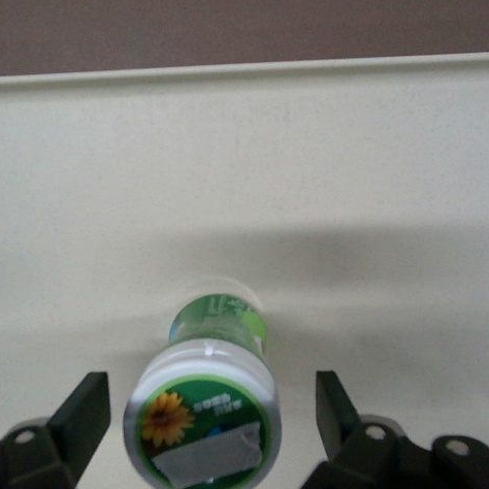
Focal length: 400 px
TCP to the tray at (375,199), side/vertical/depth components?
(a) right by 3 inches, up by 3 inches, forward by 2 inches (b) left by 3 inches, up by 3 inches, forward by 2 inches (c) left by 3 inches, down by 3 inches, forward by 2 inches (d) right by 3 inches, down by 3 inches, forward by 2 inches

a

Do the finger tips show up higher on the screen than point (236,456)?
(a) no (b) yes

b

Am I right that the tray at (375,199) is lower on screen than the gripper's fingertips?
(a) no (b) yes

a

